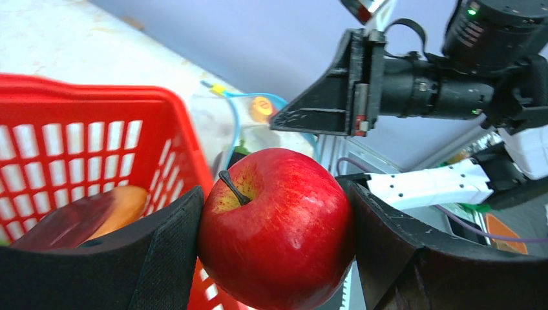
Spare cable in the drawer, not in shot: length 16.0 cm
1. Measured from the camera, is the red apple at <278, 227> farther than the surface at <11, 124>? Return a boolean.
False
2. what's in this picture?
A gripper holds a red apple beside a red plastic basket with produce in it, with a black and white robot arm in the background.
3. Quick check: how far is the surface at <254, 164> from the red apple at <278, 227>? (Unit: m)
0.037
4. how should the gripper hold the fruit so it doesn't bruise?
gently, with light even pressure
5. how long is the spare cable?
16.0 cm
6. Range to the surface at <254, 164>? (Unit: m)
0.131
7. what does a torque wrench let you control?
how tightly a fastener is turned
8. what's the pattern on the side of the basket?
It has rows of upright slots forming an open lattice.
